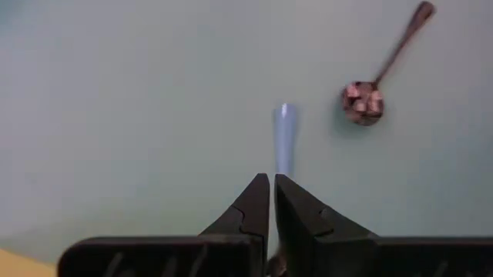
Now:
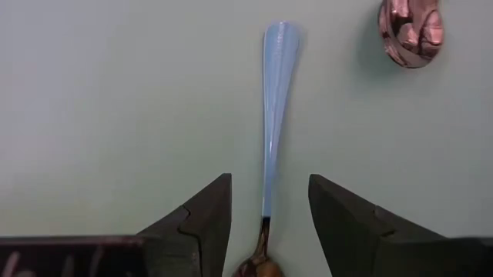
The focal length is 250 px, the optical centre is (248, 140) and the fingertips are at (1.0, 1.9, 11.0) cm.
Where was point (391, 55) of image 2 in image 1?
[352, 119]
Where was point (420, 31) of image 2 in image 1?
[366, 104]
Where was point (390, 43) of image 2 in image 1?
[349, 112]
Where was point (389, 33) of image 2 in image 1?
[348, 107]
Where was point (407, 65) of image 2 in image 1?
[361, 124]
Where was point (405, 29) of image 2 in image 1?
[356, 103]
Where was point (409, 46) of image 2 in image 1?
[360, 113]
